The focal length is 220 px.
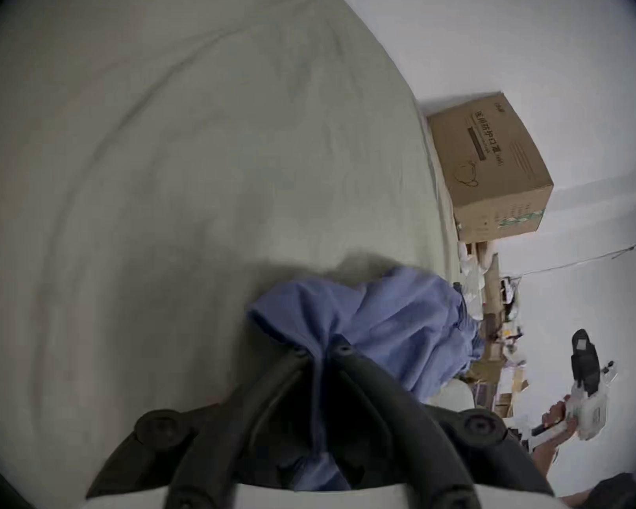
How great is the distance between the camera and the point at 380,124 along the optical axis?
27.1 cm

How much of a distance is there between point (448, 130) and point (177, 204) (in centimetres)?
130.9

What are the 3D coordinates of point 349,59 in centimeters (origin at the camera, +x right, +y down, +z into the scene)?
(4.5, -28.3, 24.2)

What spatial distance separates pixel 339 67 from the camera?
204 millimetres

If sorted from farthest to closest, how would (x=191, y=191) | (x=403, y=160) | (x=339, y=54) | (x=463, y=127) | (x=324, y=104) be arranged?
1. (x=463, y=127)
2. (x=403, y=160)
3. (x=339, y=54)
4. (x=324, y=104)
5. (x=191, y=191)

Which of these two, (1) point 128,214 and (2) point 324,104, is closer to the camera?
(1) point 128,214

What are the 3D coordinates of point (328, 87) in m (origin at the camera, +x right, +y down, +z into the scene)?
(0.010, -0.158, 0.173)

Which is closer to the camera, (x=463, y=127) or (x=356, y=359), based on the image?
(x=356, y=359)

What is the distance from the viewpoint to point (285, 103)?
0.124 metres

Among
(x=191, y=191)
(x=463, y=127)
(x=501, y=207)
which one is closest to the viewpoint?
(x=191, y=191)

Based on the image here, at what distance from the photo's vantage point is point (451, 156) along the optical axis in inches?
35.44

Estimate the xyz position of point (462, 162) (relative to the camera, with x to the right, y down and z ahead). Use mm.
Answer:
(685, -428, 857)

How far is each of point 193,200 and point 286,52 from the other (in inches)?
6.05

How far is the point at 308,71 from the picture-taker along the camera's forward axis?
5.95 inches

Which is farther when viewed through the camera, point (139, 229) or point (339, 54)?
point (339, 54)

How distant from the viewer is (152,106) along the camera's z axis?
2.43 inches

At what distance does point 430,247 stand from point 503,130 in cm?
99.0

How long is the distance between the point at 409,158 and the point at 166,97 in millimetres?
390

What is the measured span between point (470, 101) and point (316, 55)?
3.918 feet

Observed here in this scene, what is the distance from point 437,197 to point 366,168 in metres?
0.427

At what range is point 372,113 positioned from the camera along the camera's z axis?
256 mm

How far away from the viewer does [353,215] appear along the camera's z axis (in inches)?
6.74

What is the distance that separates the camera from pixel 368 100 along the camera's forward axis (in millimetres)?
253
